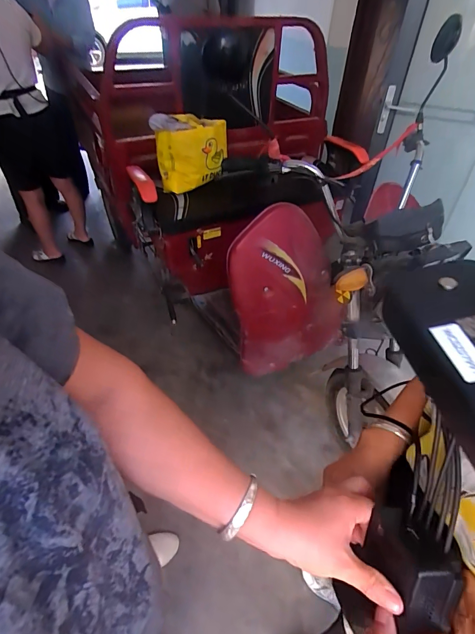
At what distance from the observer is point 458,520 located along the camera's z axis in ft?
1.007

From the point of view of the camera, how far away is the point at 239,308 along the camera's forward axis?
3.603 ft

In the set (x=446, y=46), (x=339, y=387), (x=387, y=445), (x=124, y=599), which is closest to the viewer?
(x=124, y=599)

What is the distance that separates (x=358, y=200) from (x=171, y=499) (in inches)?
56.93

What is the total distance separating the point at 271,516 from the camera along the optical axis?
0.325 metres

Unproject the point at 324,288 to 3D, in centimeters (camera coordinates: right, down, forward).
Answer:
(27.3, -9.0, 110.5)

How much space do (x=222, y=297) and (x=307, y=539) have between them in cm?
126.9

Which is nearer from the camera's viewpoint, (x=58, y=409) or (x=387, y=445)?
(x=58, y=409)

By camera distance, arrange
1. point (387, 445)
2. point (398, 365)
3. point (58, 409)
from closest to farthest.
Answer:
point (58, 409)
point (387, 445)
point (398, 365)

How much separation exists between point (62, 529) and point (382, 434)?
1.260ft

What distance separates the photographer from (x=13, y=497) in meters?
0.200

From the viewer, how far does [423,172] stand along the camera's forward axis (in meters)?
1.445

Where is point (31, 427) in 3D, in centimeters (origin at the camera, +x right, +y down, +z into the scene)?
(-12.8, 6.8, 21.8)

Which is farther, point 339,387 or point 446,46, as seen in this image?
point 339,387

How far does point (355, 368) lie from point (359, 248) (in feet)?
1.156

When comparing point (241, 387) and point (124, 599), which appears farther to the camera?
point (241, 387)

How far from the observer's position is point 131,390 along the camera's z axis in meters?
0.347

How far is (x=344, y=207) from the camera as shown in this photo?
1548 mm

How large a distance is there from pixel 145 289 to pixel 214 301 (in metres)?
0.626

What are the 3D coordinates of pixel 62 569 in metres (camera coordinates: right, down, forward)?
(-0.109, 0.157, 0.219)

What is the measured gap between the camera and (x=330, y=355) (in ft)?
4.867

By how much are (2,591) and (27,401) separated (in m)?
0.097

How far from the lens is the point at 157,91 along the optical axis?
151.3 centimetres
